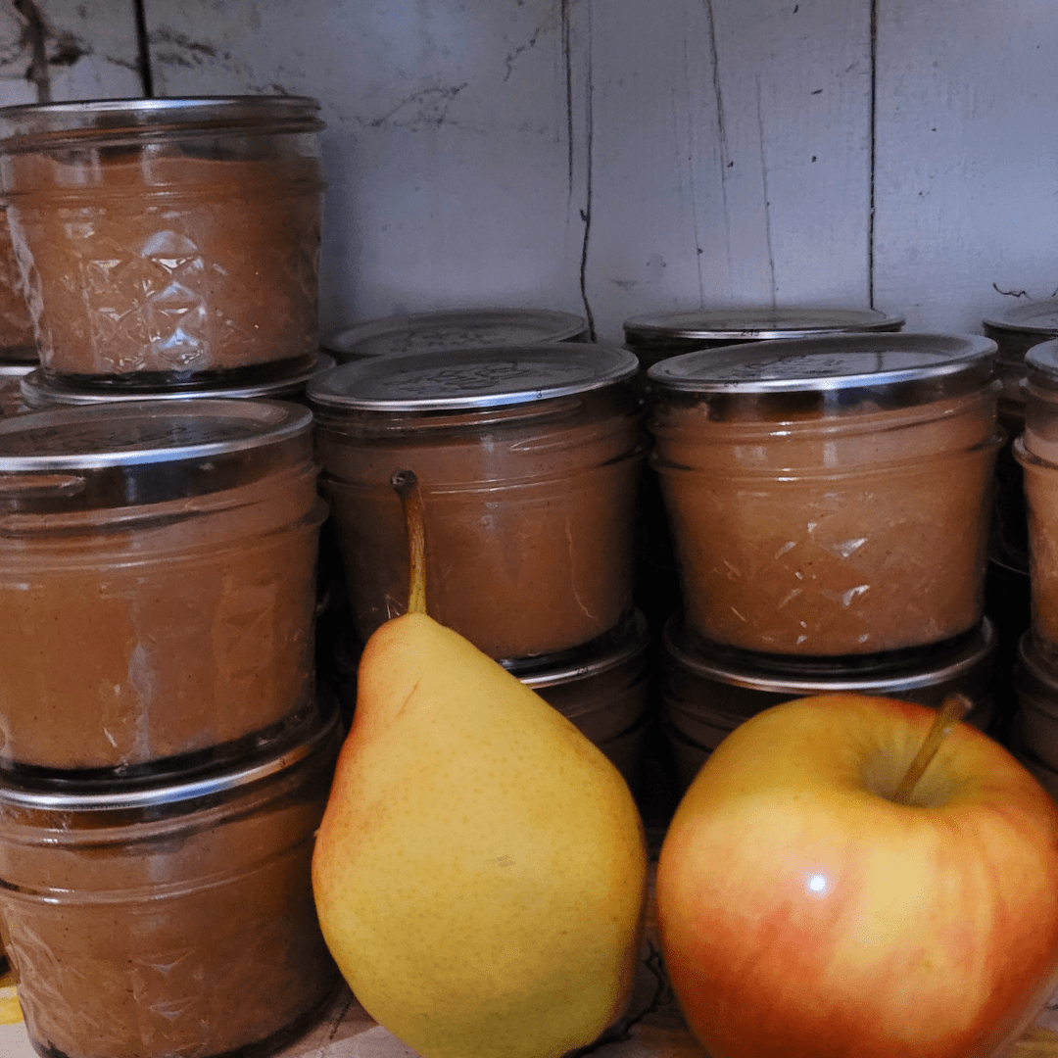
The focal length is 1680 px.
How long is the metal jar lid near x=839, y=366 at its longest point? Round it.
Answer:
7 centimetres.
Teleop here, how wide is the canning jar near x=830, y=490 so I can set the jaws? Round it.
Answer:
7 centimetres.
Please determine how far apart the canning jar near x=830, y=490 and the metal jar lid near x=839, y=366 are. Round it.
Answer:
3 centimetres.
